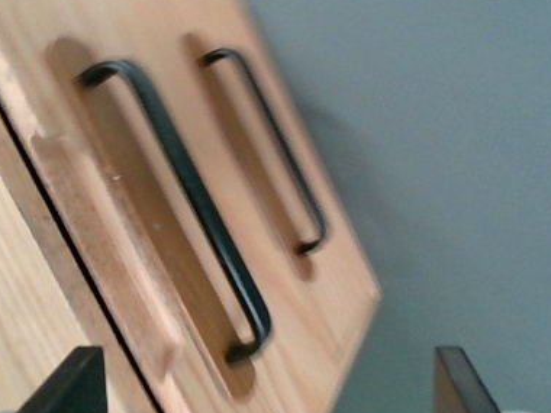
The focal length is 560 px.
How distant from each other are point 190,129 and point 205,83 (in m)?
0.057

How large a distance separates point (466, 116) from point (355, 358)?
0.282 metres

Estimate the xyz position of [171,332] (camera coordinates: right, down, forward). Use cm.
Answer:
(-4.5, 5.4, 24.9)

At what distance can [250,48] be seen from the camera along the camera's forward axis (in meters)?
0.495

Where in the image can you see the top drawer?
[96, 210]

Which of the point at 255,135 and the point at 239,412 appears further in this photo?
the point at 255,135

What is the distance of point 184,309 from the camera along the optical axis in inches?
10.13

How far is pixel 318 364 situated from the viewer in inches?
14.62

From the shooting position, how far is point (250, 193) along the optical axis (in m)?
0.370

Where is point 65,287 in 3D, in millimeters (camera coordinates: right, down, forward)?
(-80, 31, 220)

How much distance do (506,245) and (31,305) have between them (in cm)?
42.2

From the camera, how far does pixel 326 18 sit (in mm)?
505

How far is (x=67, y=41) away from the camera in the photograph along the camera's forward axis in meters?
0.254

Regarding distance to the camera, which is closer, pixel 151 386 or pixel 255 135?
pixel 151 386

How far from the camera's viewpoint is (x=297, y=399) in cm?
32.7

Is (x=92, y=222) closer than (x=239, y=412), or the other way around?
(x=92, y=222)

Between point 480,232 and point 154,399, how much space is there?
0.373 m

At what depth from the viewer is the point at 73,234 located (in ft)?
0.745
